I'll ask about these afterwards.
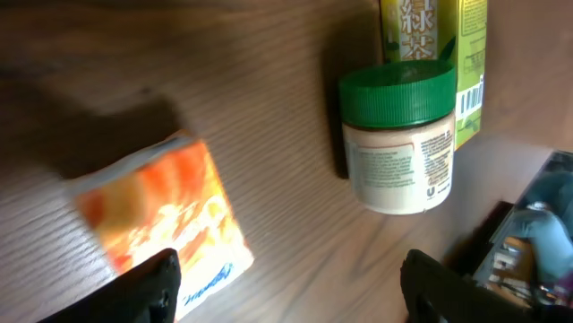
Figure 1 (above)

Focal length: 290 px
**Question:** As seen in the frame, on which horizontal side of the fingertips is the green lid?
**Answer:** right

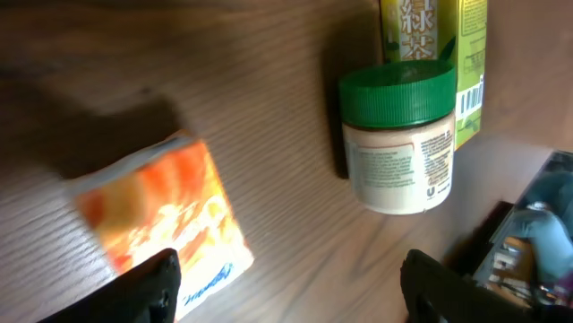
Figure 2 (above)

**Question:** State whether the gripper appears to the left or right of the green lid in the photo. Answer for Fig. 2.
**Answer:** left

